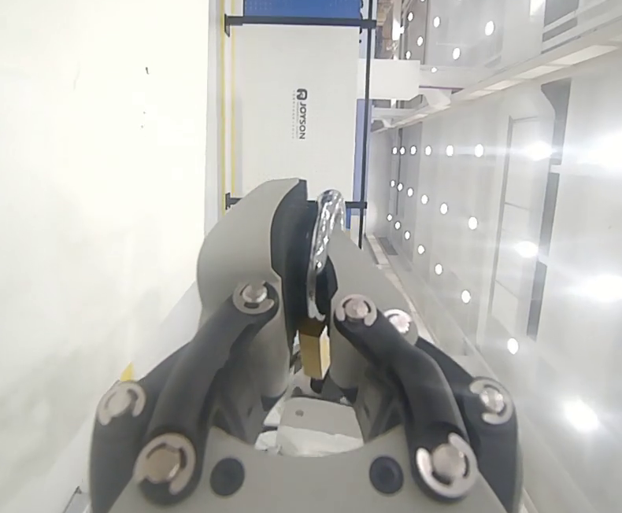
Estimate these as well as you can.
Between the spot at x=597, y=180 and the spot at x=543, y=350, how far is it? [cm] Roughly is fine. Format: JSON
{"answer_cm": 222}
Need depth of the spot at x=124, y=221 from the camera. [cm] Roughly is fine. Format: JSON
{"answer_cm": 39}
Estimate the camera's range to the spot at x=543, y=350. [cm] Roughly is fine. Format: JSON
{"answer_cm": 474}
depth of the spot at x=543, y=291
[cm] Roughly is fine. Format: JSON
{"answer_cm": 473}
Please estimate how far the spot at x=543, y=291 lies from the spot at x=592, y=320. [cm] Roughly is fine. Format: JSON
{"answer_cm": 81}
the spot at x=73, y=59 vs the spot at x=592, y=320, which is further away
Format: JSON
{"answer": "spot at x=592, y=320"}
